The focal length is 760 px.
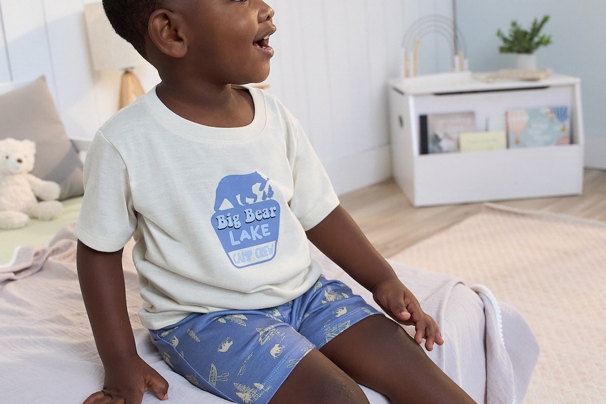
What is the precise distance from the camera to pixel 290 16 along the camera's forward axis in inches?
117

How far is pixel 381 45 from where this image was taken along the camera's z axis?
11.0ft

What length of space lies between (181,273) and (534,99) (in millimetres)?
2159

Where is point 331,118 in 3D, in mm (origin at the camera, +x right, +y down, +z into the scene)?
(118, -343, 3186)

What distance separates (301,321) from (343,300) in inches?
2.7

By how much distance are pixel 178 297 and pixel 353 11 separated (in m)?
2.39

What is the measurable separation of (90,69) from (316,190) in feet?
4.95

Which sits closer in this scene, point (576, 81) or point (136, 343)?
point (136, 343)

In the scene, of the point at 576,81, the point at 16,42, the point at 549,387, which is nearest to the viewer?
the point at 549,387

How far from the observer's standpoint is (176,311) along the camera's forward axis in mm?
1042

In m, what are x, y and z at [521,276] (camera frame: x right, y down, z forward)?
(0.61, 0.21, 2.15)

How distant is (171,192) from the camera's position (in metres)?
1.01

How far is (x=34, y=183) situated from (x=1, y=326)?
0.74 metres

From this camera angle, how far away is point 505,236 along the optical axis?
2481 mm

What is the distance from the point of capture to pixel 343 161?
3.23 meters

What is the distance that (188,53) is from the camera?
3.34 ft

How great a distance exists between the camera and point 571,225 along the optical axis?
253cm

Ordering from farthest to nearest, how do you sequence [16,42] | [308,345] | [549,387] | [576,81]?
1. [576,81]
2. [16,42]
3. [549,387]
4. [308,345]

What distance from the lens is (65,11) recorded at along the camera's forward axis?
7.70ft

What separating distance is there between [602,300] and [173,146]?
1363 mm

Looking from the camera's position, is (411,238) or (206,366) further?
(411,238)

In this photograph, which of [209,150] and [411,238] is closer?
[209,150]

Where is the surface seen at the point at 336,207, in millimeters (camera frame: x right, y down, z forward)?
(52, 9, 1183)
